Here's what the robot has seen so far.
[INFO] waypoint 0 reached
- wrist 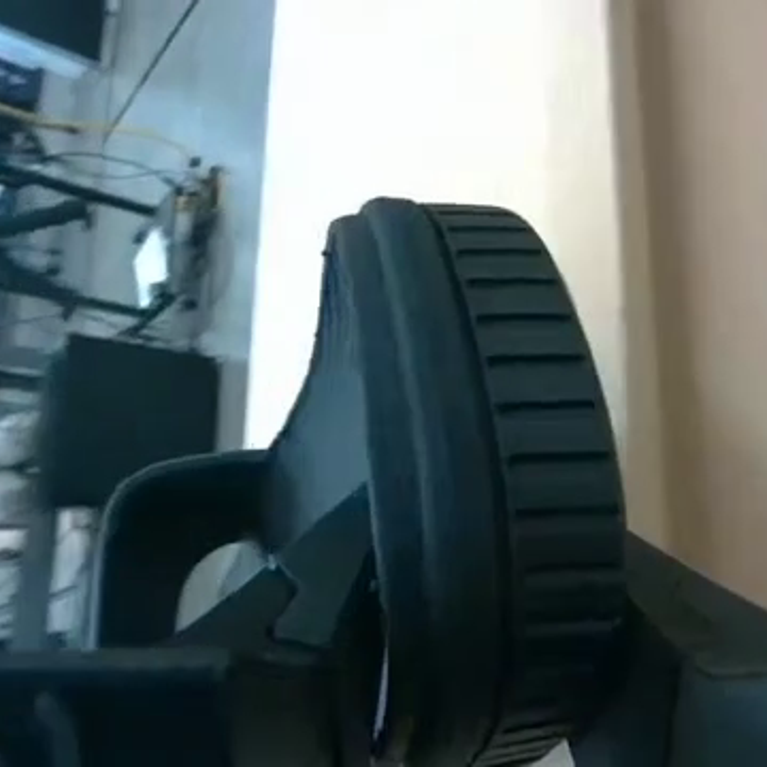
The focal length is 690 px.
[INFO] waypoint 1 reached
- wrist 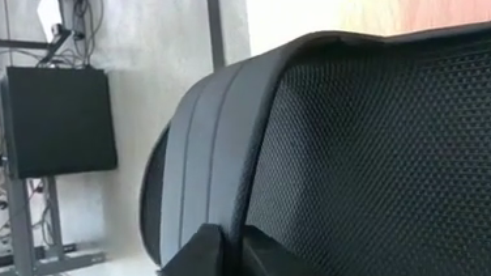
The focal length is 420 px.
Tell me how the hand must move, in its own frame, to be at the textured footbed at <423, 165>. 1.9 inches right, 0.8 inches up and 0.2 inches forward in the gripper frame.
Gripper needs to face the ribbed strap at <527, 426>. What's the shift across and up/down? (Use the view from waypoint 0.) The move is 0.2 inches right and 1.1 inches up.
